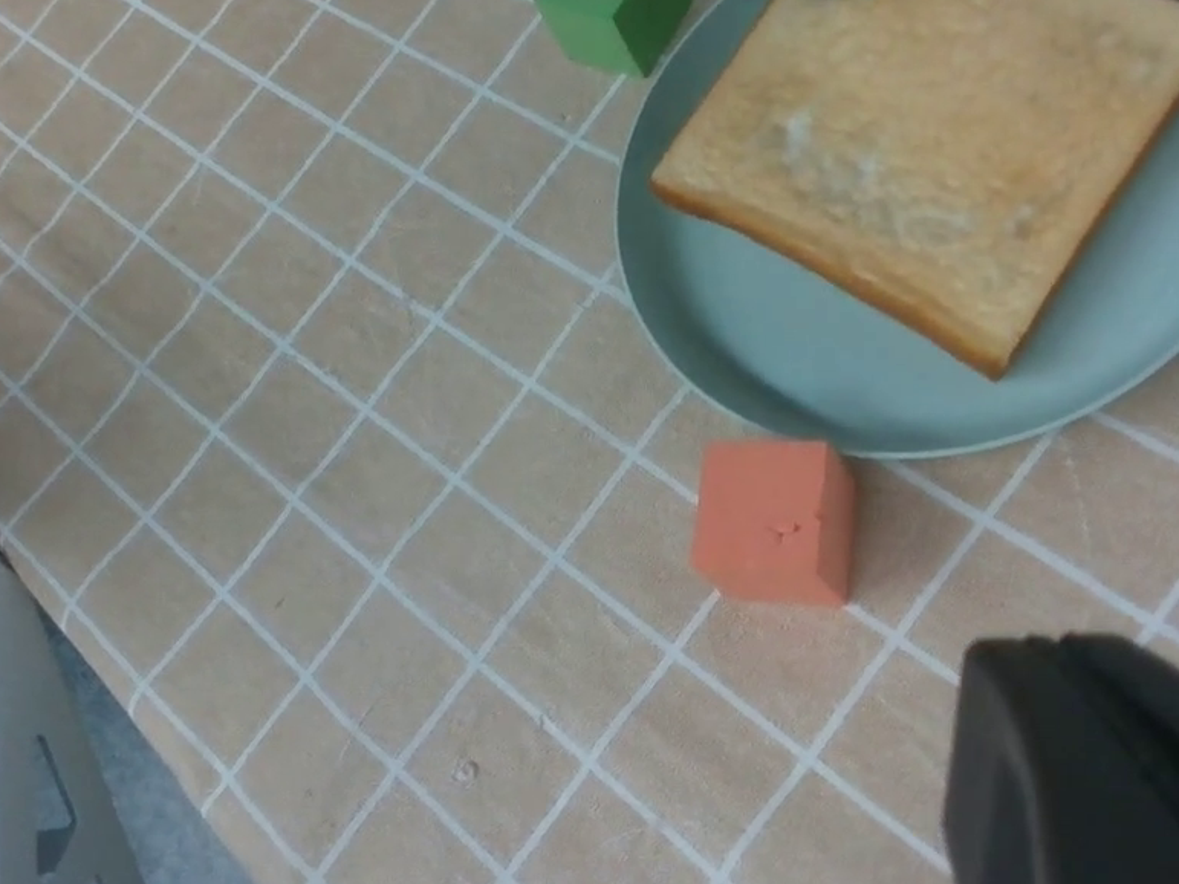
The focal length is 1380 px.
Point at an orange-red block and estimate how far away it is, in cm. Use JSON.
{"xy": [774, 522], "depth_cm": 36.4}
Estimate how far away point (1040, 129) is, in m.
0.375
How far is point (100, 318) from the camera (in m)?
0.549
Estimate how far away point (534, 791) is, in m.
0.398
